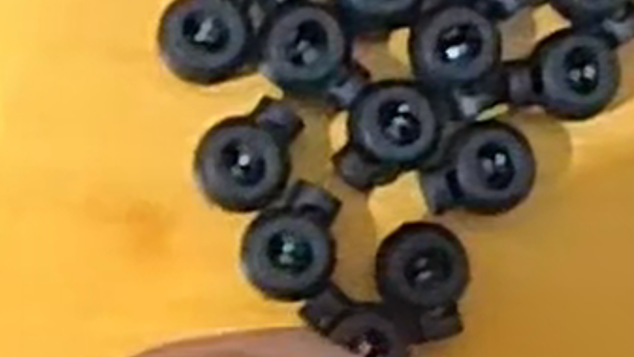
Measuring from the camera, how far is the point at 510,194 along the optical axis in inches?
11.17

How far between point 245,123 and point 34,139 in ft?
0.130

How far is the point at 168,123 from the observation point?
28.1cm

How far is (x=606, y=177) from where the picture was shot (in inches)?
11.69

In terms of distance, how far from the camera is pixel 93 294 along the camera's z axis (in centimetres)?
28.6

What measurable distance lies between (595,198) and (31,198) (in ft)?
0.359

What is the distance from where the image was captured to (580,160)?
0.296 metres

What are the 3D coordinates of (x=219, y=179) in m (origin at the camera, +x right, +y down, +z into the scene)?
(-0.018, 0.000, 0.277)

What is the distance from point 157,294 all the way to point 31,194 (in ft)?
0.099

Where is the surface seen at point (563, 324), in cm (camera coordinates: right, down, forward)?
(4.8, 2.9, 29.4)

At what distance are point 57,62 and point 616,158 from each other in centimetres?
11.0

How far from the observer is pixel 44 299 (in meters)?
0.285

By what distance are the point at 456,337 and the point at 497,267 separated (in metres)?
0.016

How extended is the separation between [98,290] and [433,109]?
7.2 cm

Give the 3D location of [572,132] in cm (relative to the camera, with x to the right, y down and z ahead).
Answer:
(5.0, -0.9, 29.6)

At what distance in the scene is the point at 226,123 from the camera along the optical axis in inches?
11.05

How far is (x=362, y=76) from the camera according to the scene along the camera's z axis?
0.287 metres

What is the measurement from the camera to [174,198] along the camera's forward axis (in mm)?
283
